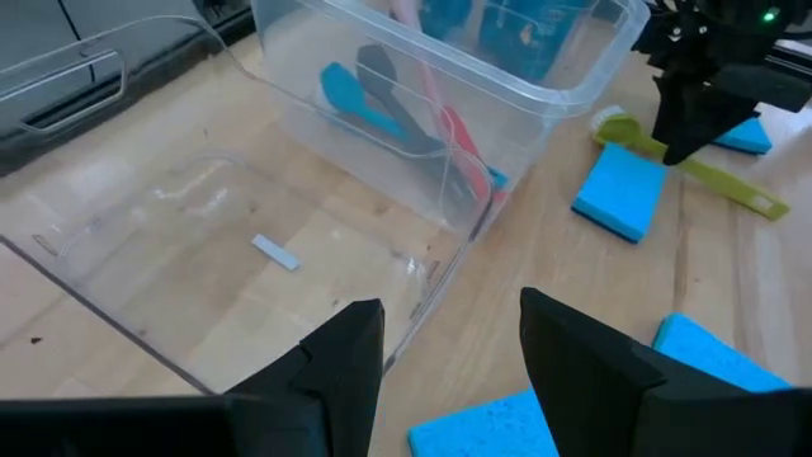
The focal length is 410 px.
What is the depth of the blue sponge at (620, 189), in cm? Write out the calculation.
True span ≈ 6.2 cm
Edge pixels: (590, 173), (655, 208)
Span in the image = √((655 − 590)² + (208 − 173)²) = 74 px
Depth = focal length × true span ÷ span in the image = 410 × 6.2 ÷ 74 = 34.4 cm
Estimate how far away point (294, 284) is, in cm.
27.9
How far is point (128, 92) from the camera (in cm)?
36.8
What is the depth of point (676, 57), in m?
0.361
